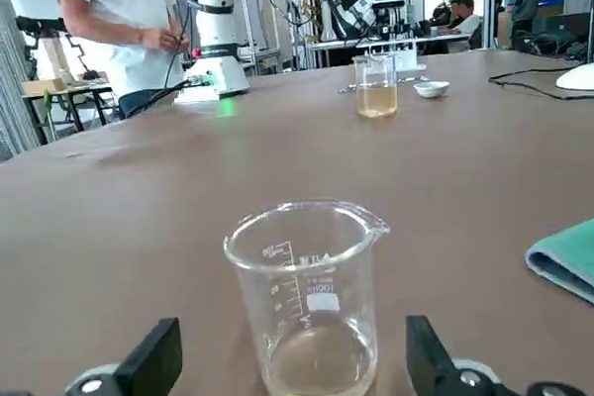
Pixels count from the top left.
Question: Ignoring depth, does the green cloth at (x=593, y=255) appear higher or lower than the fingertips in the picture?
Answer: Higher.

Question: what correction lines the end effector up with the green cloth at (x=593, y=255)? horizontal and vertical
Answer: Right: 16.2 centimetres; up: 0.8 centimetres.

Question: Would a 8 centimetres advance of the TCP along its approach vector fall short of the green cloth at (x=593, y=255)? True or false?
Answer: False.

